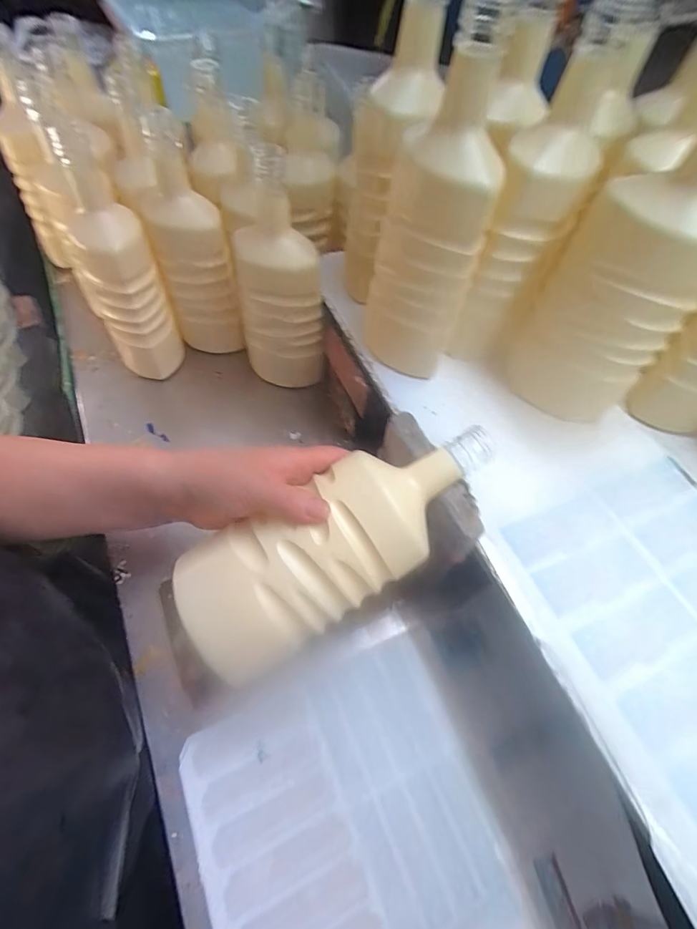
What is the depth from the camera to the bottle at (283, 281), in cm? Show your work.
Edge pixels: (261, 143), (295, 388)
Actual size across the line of sight ~ 27.6 cm
Size in the image = sqrt((295 - 261)**2 + (388 - 143)**2) = 247 px
Focal length ~ 430 px
Distance = focal length * actual size / size in the image = 430 * 27.6 / 247 = 48.0 cm
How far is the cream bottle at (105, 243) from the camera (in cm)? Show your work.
Edge pixels: (50, 108), (159, 380)
Actual size across the line of sight ~ 31.1 cm
Size in the image = sqrt((159 - 50)**2 + (380 - 108)**2) = 293 px
Distance = focal length * actual size / size in the image = 430 * 31.1 / 293 = 45.6 cm
